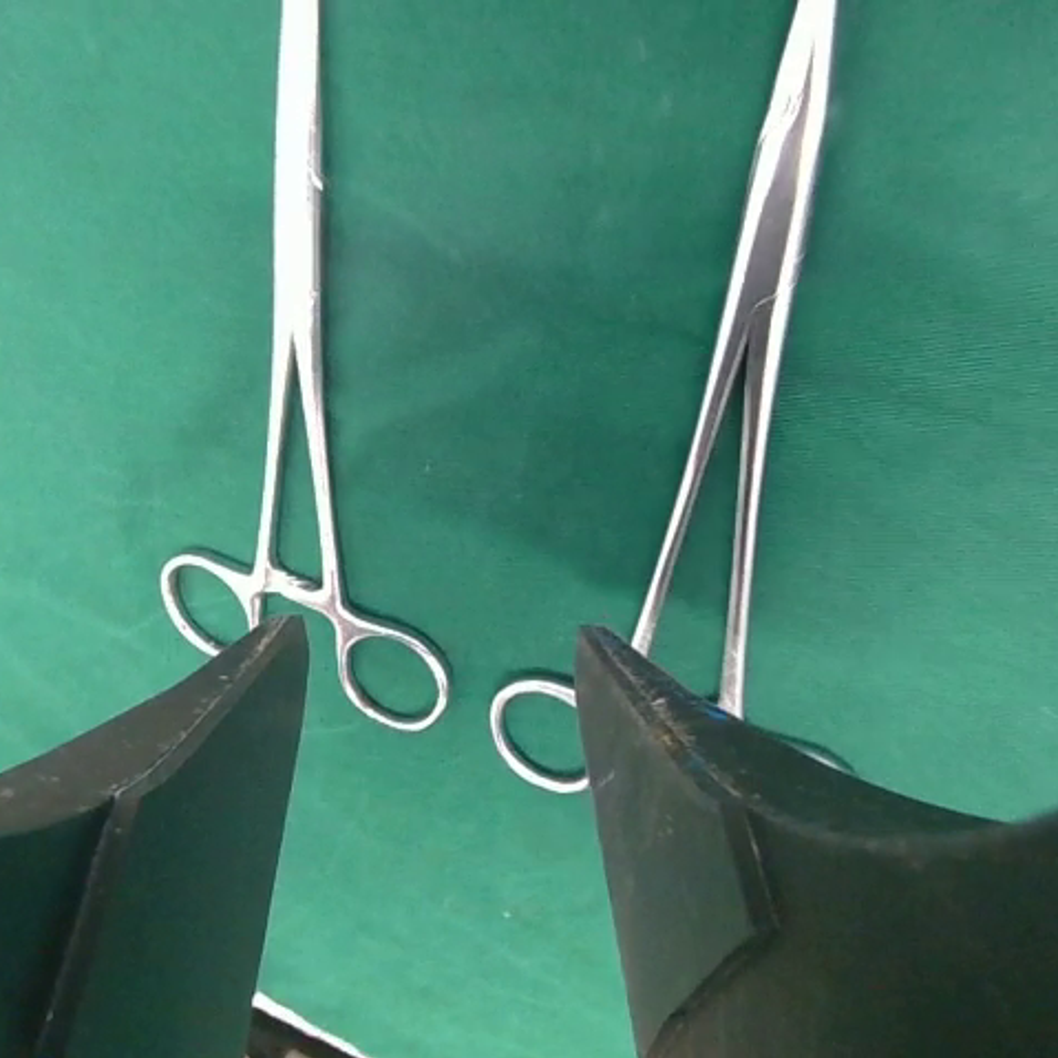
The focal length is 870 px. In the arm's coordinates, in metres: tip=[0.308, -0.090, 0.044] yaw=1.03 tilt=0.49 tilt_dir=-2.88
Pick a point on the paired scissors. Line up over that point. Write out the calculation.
Paired scissors: at (297, 352)
Where the gripper would land: (485, 565)
Gap right in the image ≈ -0.037 m
Gap up in the image ≈ 0.040 m
Image right, in the arm's axes = (cos(yaw), sin(yaw)) = (cos(1.03), sin(1.03)) = (0.515, 0.857)
Image up, in the arm's axes = (-sin(yaw), cos(yaw)) = (-0.857, 0.515)
Move = gap right × image right + gap up × image up = -0.037 × (0.515, 0.857) + 0.040 × (-0.857, 0.515) = (-0.053, -0.011) m
New position = tip + move = (0.308, -0.090) + (-0.053, -0.011) = (0.255, -0.101) m
Length of the move = √((-0.053)² + (-0.011)²) = 0.054 m
Already lined up (within 0.02 m)? 0.054 ≥ 0.02, so no
